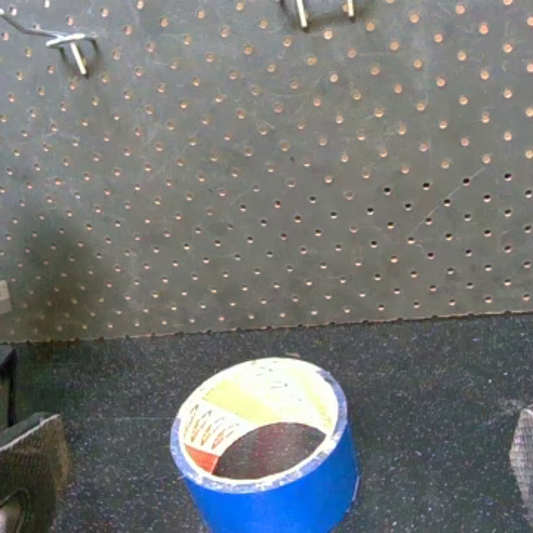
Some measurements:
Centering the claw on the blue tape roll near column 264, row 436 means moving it two centimetres left and sixteen centimetres down.
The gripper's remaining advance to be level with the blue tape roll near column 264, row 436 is fourteen centimetres.
